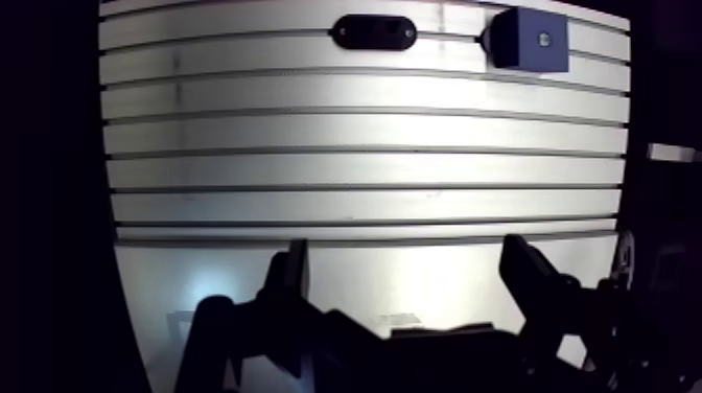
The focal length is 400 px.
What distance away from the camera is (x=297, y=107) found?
49.7cm

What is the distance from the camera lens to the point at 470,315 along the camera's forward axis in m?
0.572

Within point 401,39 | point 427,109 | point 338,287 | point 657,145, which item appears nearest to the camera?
point 401,39

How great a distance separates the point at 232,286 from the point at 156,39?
35.7 centimetres

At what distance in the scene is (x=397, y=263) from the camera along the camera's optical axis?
54.4 cm

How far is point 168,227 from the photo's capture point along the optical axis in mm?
532

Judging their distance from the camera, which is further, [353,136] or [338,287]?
[338,287]

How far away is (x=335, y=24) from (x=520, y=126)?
284 mm

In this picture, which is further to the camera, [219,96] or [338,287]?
[338,287]

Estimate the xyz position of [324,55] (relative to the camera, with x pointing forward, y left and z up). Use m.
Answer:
(0.478, 0.014, 0.180)

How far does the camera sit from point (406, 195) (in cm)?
52.9

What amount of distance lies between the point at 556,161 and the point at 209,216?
50.0cm

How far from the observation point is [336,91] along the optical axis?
0.490 metres

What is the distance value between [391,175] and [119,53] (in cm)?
40.9

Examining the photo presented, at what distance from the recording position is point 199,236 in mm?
535

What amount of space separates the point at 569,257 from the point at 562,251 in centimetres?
2.0

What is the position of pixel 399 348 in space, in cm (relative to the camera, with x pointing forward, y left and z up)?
(9.2, -1.6, -3.6)

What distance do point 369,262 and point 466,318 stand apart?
0.184 m

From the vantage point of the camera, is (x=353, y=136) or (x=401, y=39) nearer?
(x=401, y=39)

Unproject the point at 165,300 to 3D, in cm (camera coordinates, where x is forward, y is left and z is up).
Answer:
(54.6, 25.3, -14.9)

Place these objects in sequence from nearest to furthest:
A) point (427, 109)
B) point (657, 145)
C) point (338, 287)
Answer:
point (427, 109), point (338, 287), point (657, 145)

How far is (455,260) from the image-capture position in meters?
0.546

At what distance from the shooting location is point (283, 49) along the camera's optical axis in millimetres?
474
